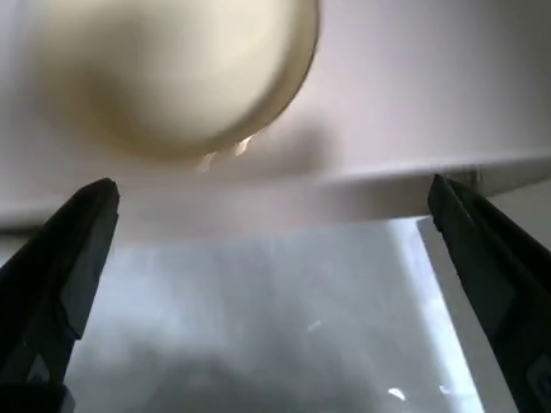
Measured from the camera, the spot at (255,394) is 23.7 inches away.
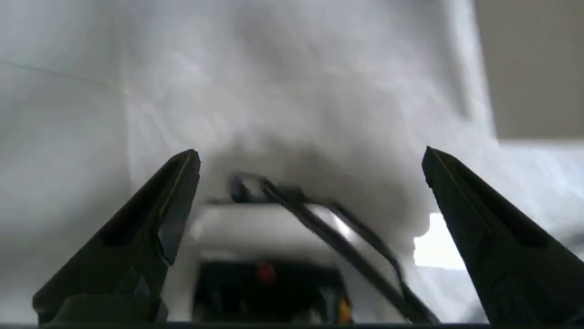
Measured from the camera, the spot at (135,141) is 32.7 inches away.
